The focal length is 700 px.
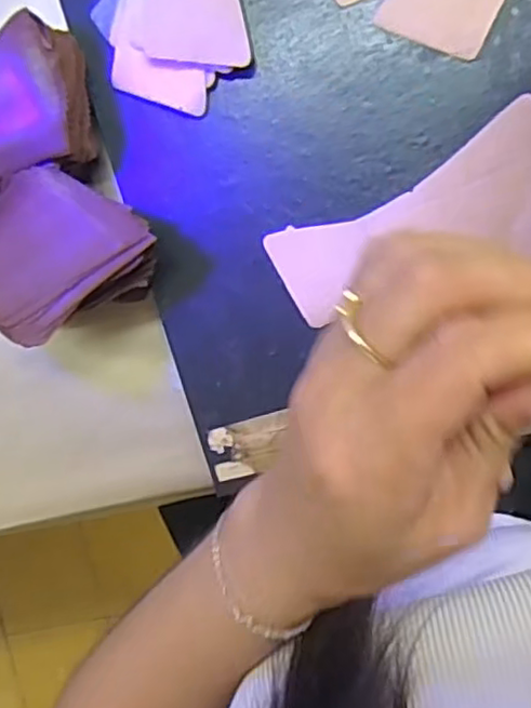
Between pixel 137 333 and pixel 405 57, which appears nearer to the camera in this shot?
pixel 405 57

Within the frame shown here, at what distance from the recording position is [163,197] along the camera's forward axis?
1.248ft

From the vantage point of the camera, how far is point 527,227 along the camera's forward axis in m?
0.358

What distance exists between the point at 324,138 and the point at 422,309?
23.8cm

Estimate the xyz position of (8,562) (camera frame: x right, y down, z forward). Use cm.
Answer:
(-45.8, 37.2, 124.9)

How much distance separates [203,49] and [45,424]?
23.4 centimetres

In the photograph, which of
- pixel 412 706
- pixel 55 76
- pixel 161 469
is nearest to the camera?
pixel 412 706

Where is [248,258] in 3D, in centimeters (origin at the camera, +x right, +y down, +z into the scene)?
(-0.9, -5.1, 38.1)

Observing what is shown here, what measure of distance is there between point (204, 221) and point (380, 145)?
0.100m

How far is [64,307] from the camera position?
0.360 metres

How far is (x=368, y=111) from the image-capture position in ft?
1.208

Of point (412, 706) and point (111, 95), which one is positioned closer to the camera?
point (412, 706)

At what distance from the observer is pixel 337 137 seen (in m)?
0.372

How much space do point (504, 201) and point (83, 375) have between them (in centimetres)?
25.7

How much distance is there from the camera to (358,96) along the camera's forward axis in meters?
0.368

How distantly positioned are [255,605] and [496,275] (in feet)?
0.481

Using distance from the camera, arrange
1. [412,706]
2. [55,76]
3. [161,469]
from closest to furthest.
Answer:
[412,706] → [55,76] → [161,469]

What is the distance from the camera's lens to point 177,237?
0.380 metres

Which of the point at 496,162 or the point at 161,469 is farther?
the point at 161,469

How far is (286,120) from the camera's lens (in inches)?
14.74

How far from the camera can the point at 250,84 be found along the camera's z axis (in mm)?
373

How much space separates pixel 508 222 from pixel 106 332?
240mm

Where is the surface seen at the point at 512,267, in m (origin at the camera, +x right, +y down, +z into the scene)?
(0.057, -0.020, 0.162)
